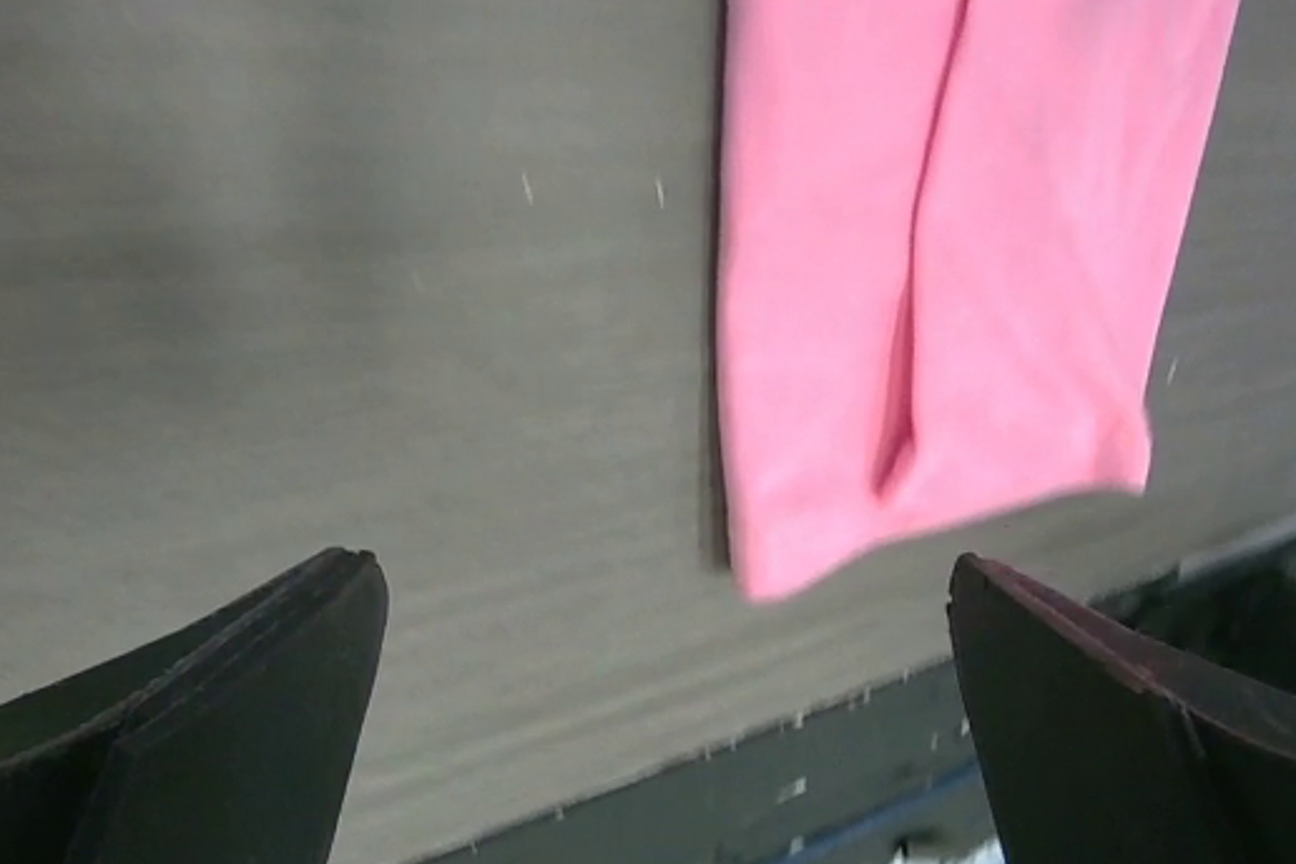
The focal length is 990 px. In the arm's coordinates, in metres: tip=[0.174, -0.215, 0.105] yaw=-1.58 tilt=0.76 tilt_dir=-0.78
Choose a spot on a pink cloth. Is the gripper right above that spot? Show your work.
Pink cloth: pixel (980, 31)
Where the gripper would land: (433, 409)
Offset right in the image: about 0.162 m
Offset up in the image: about 0.084 m
Image right, in the arm's axes = (cos(yaw), sin(yaw)) = (cos(-1.58), sin(-1.58)) = (-0.009, -1.000)
Image up, in the arm's axes = (-sin(yaw), cos(yaw)) = (1.000, -0.009)
Move = offset right * image right + offset up * image up = 0.162 * (-0.009, -1.000) + 0.084 * (1.000, -0.009) = (0.083, -0.163) m
Goal = tip + move = (0.174, -0.215) + (0.083, -0.163) = (0.257, -0.378) m
Length of the move = sqrt(0.083^2 + (-0.163)^2) = 0.183 m
Lined up (within 0.02 m)? 0.183 >= 0.02, so no
